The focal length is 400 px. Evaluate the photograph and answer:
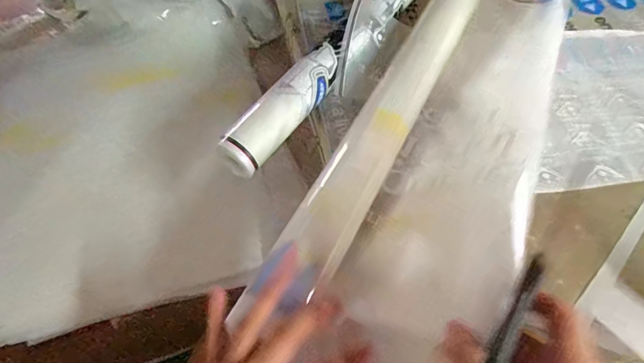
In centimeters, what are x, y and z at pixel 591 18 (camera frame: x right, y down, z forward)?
(38.2, -23.1, 57.0)

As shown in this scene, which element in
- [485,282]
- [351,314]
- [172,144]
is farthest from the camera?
[172,144]

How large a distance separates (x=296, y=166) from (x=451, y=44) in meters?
0.26

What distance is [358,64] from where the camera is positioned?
488mm

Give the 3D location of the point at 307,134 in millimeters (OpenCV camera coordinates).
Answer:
(-21, -66, 575)

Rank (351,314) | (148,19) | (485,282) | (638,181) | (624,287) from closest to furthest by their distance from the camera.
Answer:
(485,282) < (351,314) < (624,287) < (638,181) < (148,19)

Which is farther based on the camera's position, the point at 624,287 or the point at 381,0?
the point at 381,0

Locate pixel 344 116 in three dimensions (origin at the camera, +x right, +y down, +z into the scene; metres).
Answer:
(0.027, -0.080, 0.492)

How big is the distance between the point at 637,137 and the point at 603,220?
12.7 cm

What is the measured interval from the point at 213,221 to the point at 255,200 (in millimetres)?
63

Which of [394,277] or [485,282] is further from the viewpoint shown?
[394,277]

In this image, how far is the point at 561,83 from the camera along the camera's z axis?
497 millimetres

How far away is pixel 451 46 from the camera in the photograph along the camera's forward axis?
500mm

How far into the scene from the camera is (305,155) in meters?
0.58

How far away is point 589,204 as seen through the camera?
0.41 m

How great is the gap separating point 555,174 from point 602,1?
34.0 centimetres

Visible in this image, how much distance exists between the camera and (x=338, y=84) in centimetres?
47.4

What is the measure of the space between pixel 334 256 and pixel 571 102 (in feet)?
1.15

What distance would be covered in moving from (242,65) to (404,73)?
0.35 meters

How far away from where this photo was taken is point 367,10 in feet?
1.61

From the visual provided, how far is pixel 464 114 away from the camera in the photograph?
0.46 m

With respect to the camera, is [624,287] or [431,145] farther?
[431,145]

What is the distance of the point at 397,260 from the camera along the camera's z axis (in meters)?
0.34
